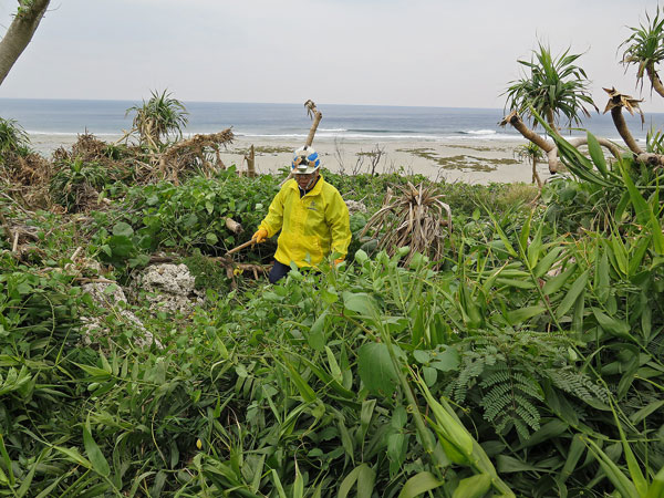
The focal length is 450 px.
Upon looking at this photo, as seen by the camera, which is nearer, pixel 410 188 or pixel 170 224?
pixel 410 188

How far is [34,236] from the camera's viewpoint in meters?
4.03

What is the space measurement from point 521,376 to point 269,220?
13.4 feet

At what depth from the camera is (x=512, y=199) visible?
8.35 meters

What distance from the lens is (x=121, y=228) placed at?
4.98 meters

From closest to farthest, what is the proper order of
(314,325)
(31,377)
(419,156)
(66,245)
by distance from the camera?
1. (314,325)
2. (31,377)
3. (66,245)
4. (419,156)

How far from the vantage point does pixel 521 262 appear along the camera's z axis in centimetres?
135

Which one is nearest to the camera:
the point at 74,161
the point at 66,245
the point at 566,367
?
the point at 566,367

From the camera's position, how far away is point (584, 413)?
108 cm

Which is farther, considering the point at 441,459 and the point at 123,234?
the point at 123,234

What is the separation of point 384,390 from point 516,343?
1.12 ft

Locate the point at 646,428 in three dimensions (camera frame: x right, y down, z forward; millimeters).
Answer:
(736, 420, 1050)

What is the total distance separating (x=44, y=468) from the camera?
5.50 ft

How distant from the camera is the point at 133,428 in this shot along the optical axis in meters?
1.78

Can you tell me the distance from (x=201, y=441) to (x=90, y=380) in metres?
0.58

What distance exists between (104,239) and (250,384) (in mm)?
3213

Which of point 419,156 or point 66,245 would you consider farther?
point 419,156

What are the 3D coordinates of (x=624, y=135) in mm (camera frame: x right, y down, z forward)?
(1737, -673, 2664)

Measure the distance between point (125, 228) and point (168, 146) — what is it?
5046 millimetres

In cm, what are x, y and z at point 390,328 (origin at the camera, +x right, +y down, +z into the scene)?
(16, 22, 125)

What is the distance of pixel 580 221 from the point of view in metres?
2.93

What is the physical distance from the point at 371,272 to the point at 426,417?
789 mm

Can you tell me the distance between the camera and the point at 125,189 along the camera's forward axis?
22.8 feet
